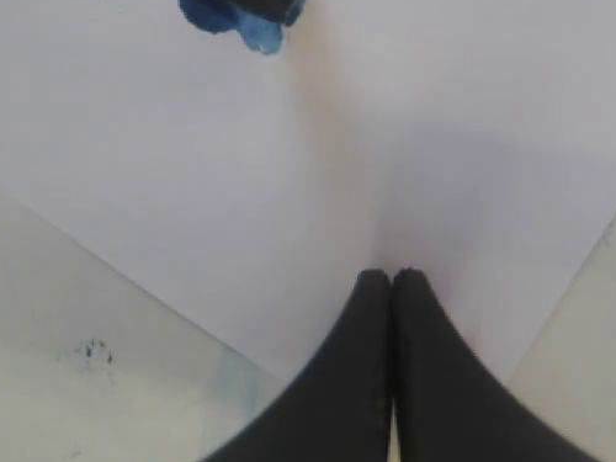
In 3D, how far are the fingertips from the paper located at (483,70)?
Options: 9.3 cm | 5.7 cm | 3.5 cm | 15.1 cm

5.7 cm

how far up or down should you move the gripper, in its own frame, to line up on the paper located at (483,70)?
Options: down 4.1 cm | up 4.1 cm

up 4.1 cm

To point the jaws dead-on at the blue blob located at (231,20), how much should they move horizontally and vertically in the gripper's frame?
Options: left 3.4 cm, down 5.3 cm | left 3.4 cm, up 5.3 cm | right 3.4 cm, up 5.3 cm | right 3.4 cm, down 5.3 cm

left 3.4 cm, up 5.3 cm

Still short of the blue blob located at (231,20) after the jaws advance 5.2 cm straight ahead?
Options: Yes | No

No

